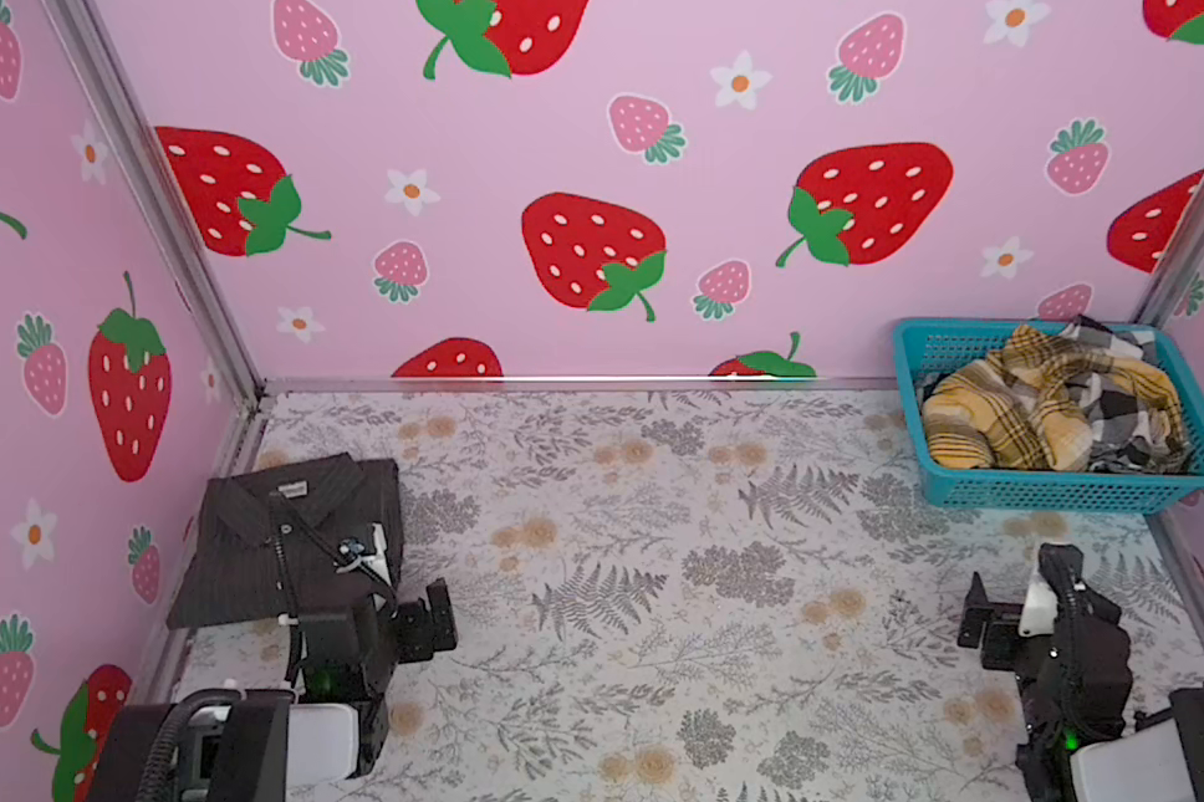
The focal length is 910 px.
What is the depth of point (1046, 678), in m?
0.76
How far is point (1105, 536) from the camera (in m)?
1.08
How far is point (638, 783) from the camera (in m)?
0.89
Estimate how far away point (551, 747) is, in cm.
91.5
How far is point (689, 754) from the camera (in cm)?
90.8
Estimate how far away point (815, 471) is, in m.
1.15
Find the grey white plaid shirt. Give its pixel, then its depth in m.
(1126, 434), 1.015 m
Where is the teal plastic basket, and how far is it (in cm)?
(957, 489), 105.5 cm
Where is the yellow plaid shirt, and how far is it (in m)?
(1011, 409), 1.056 m
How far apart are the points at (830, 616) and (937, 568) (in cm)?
14.7
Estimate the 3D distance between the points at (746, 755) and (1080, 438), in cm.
52.8
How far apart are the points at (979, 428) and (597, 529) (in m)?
0.46
